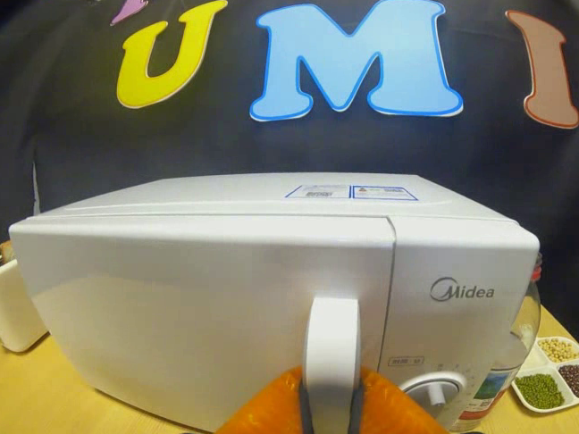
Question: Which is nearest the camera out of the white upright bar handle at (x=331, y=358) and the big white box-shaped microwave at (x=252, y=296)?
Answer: the white upright bar handle

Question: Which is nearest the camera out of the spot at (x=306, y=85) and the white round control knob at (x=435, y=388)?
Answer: the white round control knob at (x=435, y=388)

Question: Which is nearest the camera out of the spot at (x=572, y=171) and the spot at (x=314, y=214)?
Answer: the spot at (x=314, y=214)

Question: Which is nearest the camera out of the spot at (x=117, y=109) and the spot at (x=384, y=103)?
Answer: the spot at (x=384, y=103)

